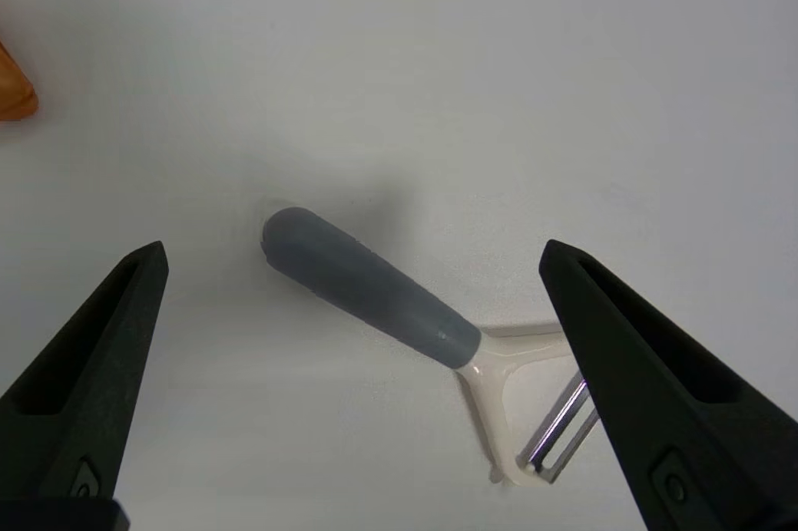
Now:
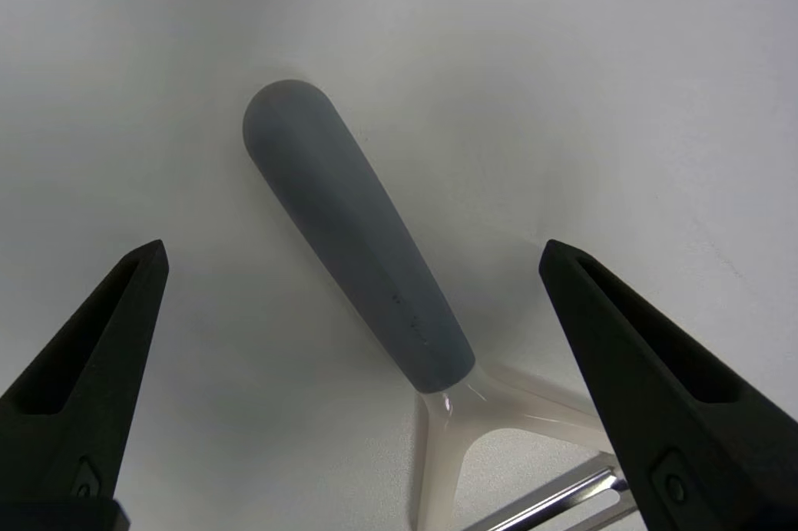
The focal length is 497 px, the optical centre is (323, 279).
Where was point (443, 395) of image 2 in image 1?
[471, 365]
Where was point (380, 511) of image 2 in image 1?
[466, 460]
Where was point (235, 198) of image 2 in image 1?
[274, 296]
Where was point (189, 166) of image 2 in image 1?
[233, 288]
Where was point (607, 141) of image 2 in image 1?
[502, 148]
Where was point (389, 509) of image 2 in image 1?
[471, 455]
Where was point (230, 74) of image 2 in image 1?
[234, 216]
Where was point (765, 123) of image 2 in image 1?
[596, 92]
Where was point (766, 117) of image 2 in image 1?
[595, 89]
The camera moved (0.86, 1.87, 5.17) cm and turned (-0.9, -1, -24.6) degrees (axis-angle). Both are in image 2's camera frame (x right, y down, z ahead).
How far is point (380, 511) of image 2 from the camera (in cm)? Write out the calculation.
In image 1: (466, 460)
Lens distortion: small
With the camera's turn undone = (466, 460) rotated by (0.9, 1, 24.6) degrees = (388, 497)
Disparity in y = 497 - 511 = -14 px
Pixels from centre = 497 - 279 = 218 px
Depth = (focal length * move down - pixels from centre * move ahead) / disparity = (497 * 1.87 - 218 * 5.17) / (-14) = (929.39 - 1127.06) / (-14) = -197.67 / (-14) = 14.1 cm
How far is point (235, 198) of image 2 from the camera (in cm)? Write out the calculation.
In image 1: (274, 296)
Lens distortion: small
With the camera's turn undone = (274, 296) rotated by (0.9, 1, 24.6) degrees = (282, 268)
Disparity in y = 268 - 198 = 70 px
Pixels from centre = 268 - 279 = -11 px
Depth = (focal length * move down - pixels from centre * move ahead) / disparity = (497 * 1.87 - (-11) * 5.17) / 70 = (929.39 - (-56.87)) / 70 = 986.26 / 70 = 14.1 cm
